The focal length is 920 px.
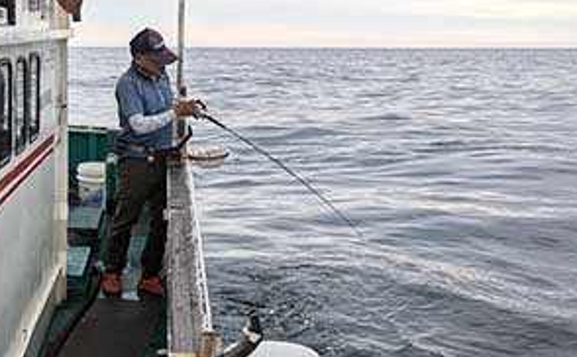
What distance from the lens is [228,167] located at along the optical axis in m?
29.2

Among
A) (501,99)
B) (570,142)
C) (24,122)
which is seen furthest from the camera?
(501,99)

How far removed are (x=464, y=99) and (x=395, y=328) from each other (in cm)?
5521

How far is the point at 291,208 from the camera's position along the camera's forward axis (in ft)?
71.5

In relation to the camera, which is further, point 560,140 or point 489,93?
point 489,93

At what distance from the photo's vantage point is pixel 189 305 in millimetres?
5742

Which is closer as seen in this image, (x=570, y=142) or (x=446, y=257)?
(x=446, y=257)

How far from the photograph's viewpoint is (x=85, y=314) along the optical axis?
800 centimetres

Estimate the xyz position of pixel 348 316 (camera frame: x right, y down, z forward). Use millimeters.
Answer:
(869, 2004, 13328)

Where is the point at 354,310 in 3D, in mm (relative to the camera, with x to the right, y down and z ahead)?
(974, 1959, 13608)

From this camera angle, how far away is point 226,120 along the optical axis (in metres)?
46.3

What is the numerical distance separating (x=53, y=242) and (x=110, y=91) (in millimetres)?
56830

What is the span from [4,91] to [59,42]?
2.76 m

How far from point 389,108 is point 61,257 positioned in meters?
47.8

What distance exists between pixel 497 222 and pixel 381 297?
21.6 ft

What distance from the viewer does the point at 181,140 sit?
9734mm

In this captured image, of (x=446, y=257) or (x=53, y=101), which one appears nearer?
(x=53, y=101)

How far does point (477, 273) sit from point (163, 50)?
9.69m

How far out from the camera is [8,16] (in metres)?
5.68

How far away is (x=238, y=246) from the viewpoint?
1765 centimetres

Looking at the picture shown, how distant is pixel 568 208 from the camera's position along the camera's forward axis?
21.8 m

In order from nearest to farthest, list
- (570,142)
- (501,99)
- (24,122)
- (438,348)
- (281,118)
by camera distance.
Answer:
(24,122) < (438,348) < (570,142) < (281,118) < (501,99)

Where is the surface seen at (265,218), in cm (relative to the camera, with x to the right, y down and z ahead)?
(-50, 90, 2052)
